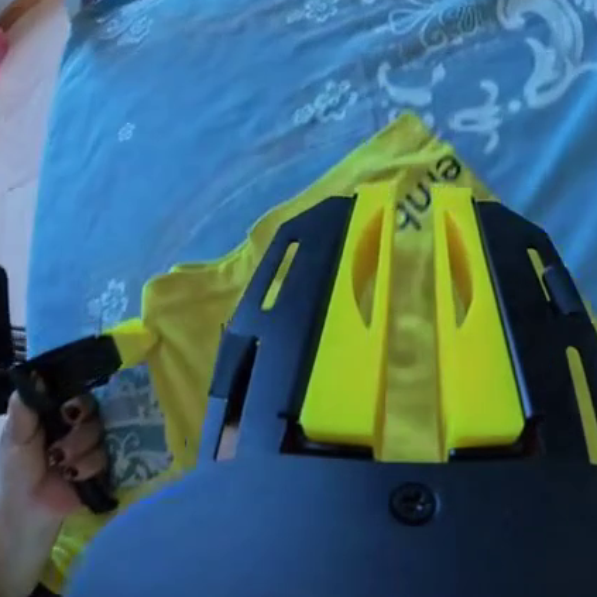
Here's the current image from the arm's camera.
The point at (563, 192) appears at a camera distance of 28.2 centimetres.
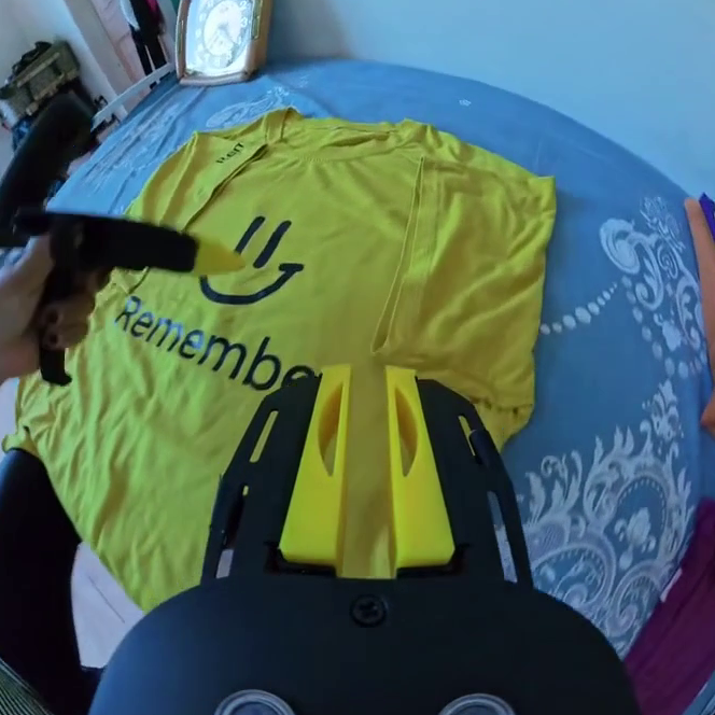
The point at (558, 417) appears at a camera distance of 32.0 centimetres.
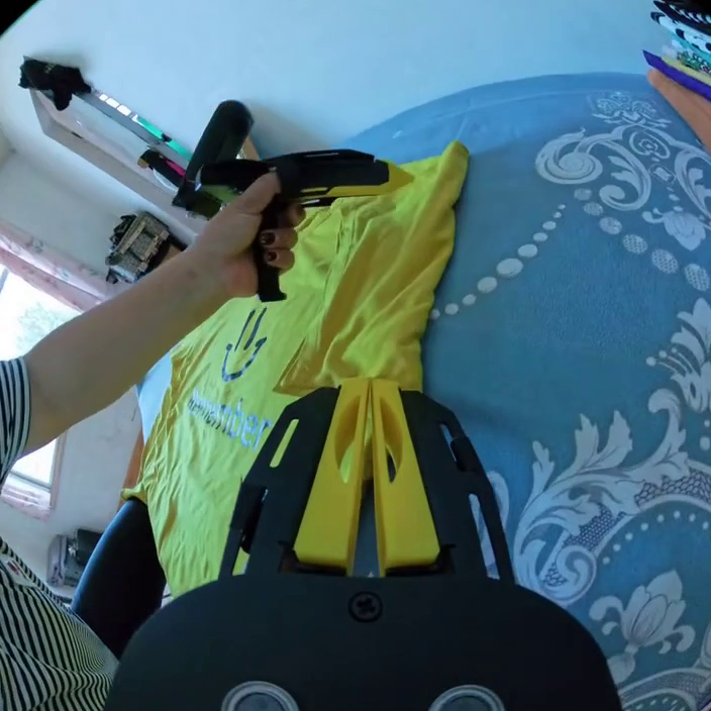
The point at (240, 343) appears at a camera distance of 58.5 centimetres.
